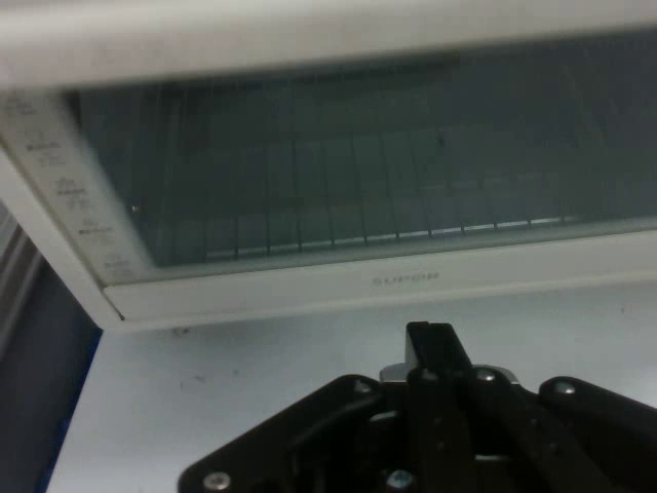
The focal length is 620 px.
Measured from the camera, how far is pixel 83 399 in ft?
1.410

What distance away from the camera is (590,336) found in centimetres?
42.9

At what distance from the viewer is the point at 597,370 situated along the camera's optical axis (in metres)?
0.415

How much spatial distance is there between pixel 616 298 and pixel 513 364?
0.093 meters

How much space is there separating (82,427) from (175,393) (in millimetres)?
63

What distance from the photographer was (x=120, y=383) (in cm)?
43.4

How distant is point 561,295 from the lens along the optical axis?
45.0 centimetres

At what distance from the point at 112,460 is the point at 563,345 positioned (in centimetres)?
30.8

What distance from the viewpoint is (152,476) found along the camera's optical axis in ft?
1.295

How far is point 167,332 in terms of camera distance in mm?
453

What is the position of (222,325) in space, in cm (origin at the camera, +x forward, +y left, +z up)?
(45.4, 7.8, -5.8)

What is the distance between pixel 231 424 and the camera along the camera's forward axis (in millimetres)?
411

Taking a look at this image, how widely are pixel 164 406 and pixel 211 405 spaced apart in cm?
3.2

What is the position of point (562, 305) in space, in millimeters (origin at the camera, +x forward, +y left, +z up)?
(444, -165, -43)

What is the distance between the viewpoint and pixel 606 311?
43.9 cm

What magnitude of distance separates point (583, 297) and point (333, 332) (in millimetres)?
181

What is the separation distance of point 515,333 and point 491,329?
0.017 m

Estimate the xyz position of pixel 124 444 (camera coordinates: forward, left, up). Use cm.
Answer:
(40.9, 13.3, -13.0)
